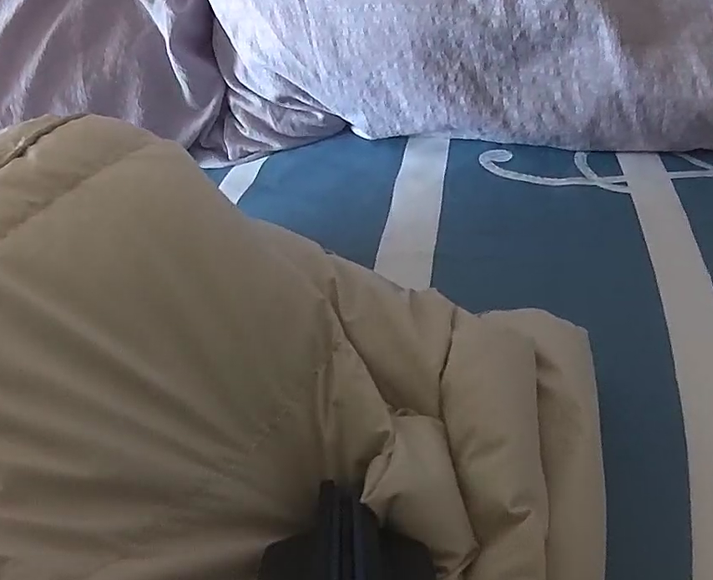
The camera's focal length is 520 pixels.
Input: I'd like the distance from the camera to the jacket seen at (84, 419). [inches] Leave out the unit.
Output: 4
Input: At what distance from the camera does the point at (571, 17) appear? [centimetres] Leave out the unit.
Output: 21
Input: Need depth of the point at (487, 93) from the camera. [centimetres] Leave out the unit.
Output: 26
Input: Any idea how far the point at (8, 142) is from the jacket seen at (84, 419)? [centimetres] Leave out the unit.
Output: 11
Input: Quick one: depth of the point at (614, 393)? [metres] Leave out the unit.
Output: 0.16
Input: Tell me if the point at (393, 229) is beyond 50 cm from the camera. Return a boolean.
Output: false
